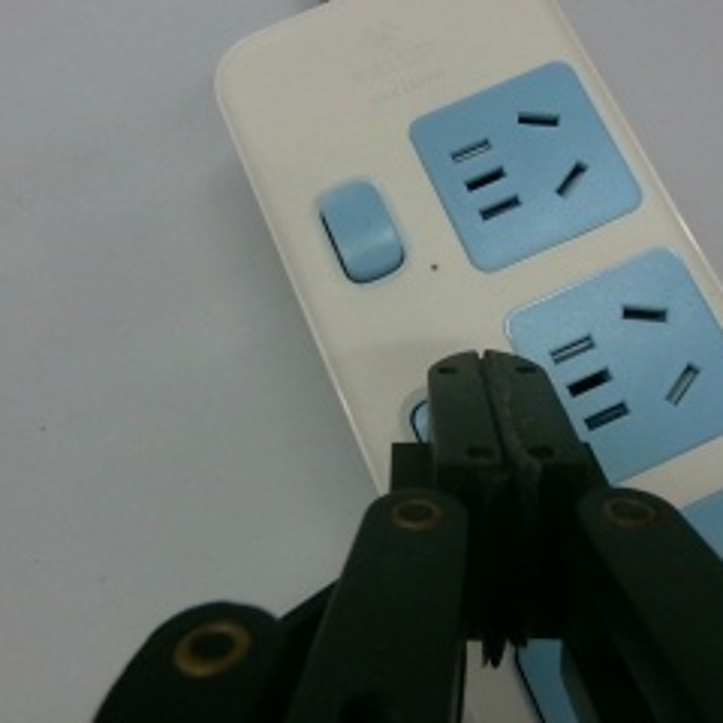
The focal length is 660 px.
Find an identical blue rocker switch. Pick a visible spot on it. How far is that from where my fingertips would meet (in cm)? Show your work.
Where the fingertips would meet: pixel (483, 405), depth ≈ 11.4 cm
Identical blue rocker switch: pixel (363, 230), depth ≈ 11.8 cm
Forward = object depth - fingertip depth = 11.8 - 11.4 = 0.4 cm
Right of the fingertips ≈ -2.1 cm
Down from the fingertips ≈ -3.1 cm
Straight-line distance = sqrt(forward^2 + right^2 + down^2) = sqrt(0.4^2 + (-2.1)^2 + (-3.1)^2) = 3.8 cm
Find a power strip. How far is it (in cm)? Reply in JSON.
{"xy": [284, 227], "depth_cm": 12.1}
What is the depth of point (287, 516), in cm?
13.9
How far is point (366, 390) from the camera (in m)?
0.114
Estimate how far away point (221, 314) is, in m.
0.149
